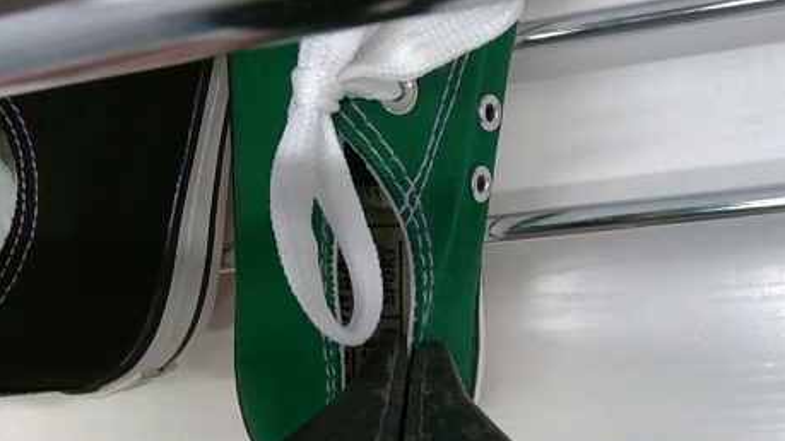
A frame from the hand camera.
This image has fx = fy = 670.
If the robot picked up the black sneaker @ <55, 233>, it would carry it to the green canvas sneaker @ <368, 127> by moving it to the right in the frame.
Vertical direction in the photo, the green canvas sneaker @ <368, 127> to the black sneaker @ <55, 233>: down.
